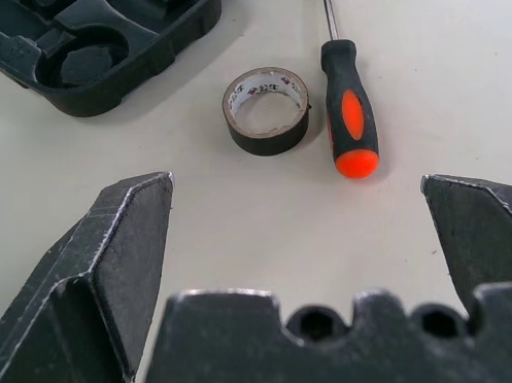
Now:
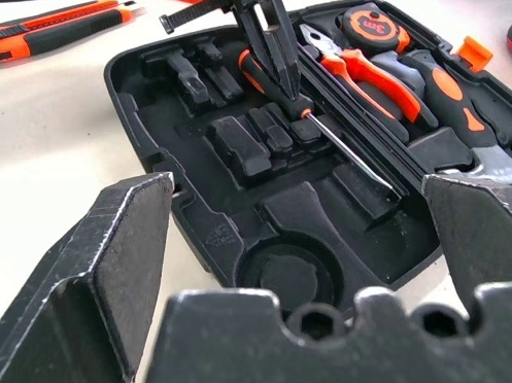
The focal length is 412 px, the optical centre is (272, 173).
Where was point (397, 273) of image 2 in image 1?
[188, 35]
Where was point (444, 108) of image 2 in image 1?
out of view
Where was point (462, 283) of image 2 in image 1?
on the gripper
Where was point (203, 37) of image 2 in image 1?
out of view
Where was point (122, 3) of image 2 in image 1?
out of view
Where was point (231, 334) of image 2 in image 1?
on the gripper
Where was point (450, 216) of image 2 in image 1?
on the gripper
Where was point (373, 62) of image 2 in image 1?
out of view
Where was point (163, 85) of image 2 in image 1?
out of view
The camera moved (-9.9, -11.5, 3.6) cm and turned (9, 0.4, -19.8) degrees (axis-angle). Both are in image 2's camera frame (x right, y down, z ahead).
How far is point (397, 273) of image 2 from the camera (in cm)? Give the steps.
Match in image 1: (188, 35)
Lens distortion: small
With the camera's turn undone = (188, 35) rotated by (-9, -0.4, 19.8) degrees = (228, 83)
Shift in y = 83 - 273 = -190 px
Pixels from centre = 83 - 173 = -90 px
Depth = (focal length × move down - pixels from centre × move ahead) / shift = (412 × (-11.5) - (-90) × 3.6) / (-190) = (-4738 - (-324)) / (-190) = -4414 / (-190) = 23.2 cm
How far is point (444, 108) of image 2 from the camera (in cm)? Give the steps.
Match in image 1: out of view, so can't triangulate
Depth ≈ 31.3 cm
